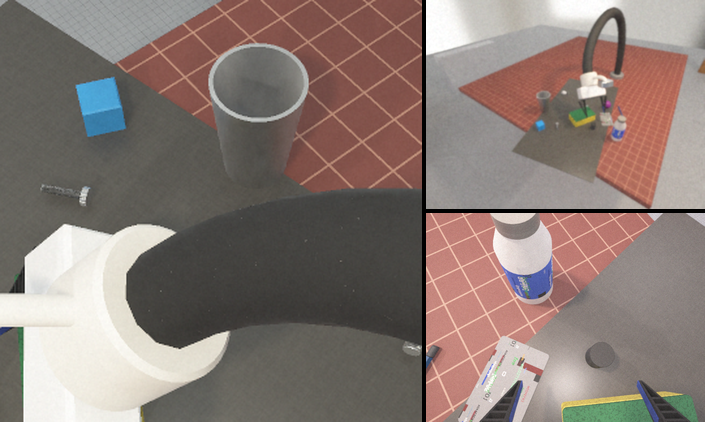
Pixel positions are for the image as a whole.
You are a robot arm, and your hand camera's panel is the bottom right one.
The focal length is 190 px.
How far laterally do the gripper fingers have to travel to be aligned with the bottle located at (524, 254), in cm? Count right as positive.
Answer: -3.9
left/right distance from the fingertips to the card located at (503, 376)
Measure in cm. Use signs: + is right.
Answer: -7.1
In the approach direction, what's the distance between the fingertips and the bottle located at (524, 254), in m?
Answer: 0.025
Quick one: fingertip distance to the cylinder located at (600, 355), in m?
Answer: 0.038
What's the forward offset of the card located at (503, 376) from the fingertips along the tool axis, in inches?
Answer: 1.5
